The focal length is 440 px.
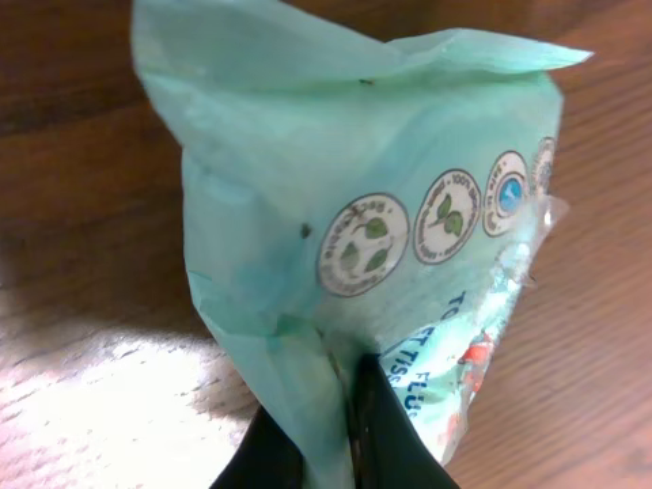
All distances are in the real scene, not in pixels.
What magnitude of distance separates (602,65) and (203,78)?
9.8cm

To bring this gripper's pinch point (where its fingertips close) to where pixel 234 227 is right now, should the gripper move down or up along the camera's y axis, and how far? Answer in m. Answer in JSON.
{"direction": "up", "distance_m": 0.037}

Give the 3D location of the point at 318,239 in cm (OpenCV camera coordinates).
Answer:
(-0.1, -0.1, 7.7)

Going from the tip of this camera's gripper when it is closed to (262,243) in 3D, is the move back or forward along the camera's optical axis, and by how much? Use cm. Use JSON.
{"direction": "back", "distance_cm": 2.1}

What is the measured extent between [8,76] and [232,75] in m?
0.034

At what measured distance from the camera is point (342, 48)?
74 mm

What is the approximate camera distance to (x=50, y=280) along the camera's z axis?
79 mm

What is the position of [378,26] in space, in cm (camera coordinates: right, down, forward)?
(1.0, -4.2, 8.4)

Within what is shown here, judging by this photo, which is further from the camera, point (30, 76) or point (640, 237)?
point (640, 237)

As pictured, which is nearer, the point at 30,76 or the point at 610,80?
the point at 30,76

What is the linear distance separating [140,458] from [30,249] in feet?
0.184

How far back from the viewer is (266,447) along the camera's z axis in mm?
64

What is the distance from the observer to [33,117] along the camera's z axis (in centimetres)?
6.8

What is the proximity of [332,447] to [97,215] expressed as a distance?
58 mm

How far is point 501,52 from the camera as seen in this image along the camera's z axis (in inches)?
3.47

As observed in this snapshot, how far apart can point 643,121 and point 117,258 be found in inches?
5.42

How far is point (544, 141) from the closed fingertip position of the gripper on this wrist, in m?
0.076

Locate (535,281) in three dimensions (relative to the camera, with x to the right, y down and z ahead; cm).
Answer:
(6.2, 1.1, 13.0)

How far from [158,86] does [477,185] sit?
2.43 inches

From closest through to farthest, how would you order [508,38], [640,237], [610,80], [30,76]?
[30,76] → [508,38] → [610,80] → [640,237]

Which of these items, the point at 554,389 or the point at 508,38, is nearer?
the point at 508,38

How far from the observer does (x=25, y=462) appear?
0.091m

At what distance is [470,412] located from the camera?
0.471 feet

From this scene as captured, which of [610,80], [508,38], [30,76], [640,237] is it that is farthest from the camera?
[640,237]

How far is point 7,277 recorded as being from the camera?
0.076m

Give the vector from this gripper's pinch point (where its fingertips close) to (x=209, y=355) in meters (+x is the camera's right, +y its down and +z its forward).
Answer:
(-0.024, -0.010, 0.003)

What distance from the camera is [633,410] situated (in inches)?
7.44
